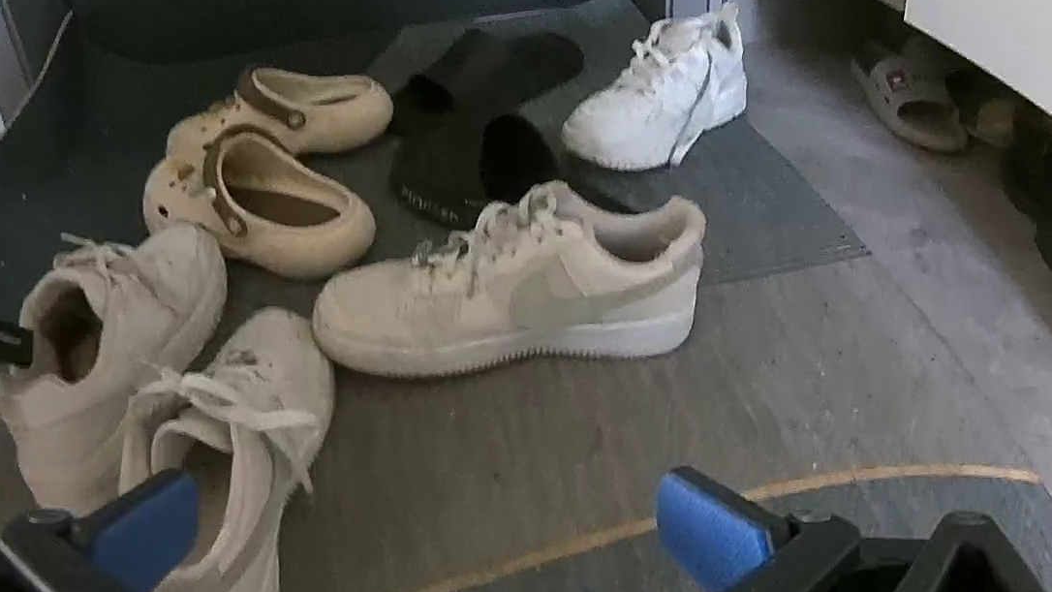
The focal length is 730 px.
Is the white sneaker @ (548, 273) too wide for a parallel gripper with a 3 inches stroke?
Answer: Yes
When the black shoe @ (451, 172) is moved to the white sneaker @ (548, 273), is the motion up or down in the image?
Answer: Down
